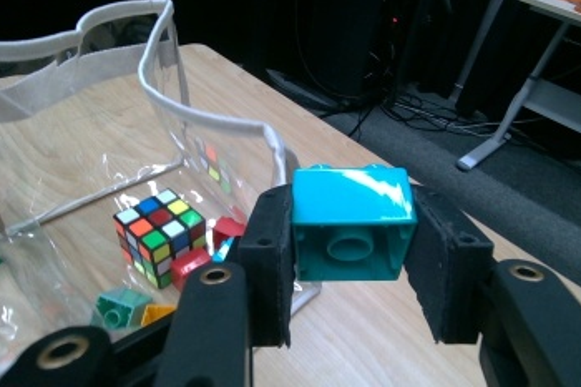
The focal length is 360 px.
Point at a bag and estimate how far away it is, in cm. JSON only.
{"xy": [92, 137], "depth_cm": 46.6}
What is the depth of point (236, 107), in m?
0.578
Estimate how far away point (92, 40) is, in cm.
27.9
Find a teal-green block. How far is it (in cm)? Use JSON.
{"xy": [352, 215], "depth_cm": 9.0}
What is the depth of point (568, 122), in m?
1.666
